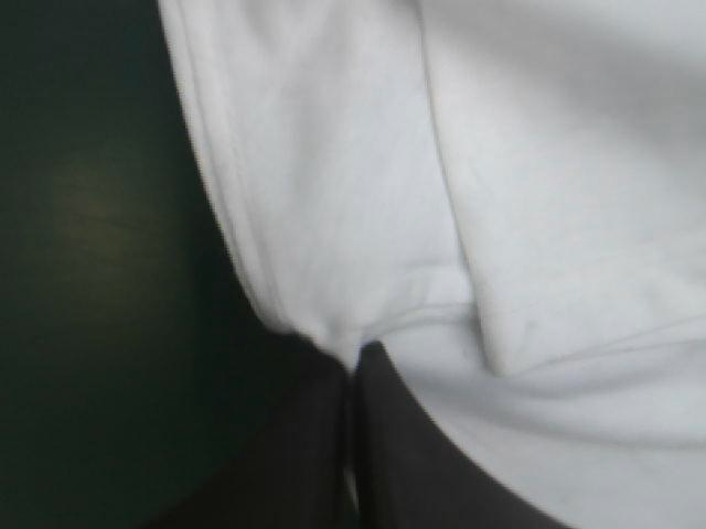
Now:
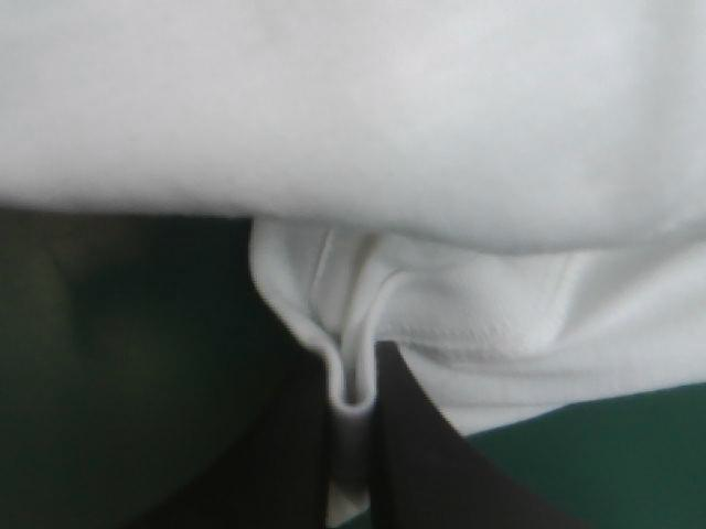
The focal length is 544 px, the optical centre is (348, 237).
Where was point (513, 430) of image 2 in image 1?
out of view
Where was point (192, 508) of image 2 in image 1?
on the gripper
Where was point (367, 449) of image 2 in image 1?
on the gripper
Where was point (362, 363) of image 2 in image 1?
moved
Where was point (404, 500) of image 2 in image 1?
on the gripper
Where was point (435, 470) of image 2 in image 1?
on the gripper
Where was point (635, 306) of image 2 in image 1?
out of view
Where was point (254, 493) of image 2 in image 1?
on the gripper
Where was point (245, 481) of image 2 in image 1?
on the gripper
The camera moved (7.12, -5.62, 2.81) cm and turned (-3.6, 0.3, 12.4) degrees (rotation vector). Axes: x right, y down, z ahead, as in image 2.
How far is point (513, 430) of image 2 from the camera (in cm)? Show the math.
Match in image 1: out of view, so can't triangulate
Estimated depth ≈ 12.4 cm
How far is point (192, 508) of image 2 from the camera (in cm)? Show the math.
Match in image 1: it moves with the camera, so can't triangulate
Estimated depth ≈ 6.2 cm
